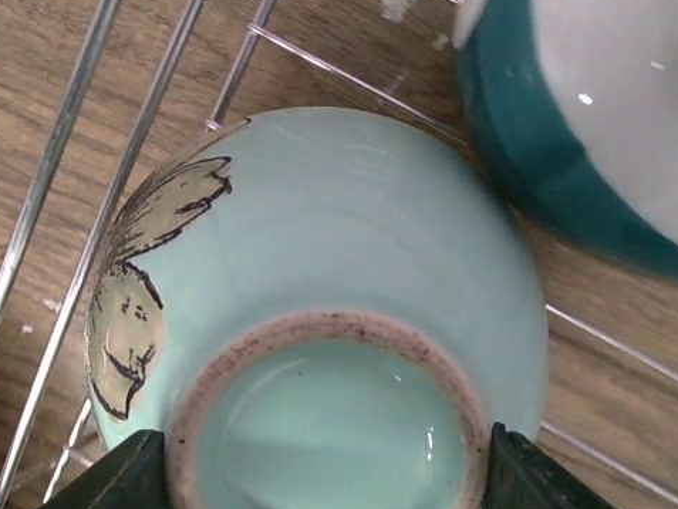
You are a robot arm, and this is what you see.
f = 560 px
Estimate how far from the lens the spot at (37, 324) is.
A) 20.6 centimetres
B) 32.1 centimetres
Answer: A
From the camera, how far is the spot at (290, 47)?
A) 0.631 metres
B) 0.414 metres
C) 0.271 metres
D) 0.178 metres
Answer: D
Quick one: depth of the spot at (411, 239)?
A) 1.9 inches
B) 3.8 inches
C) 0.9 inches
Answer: B
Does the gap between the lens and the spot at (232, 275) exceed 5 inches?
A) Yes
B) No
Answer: B
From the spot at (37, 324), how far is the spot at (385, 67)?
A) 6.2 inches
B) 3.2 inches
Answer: A
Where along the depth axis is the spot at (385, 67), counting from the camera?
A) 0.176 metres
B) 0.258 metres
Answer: A
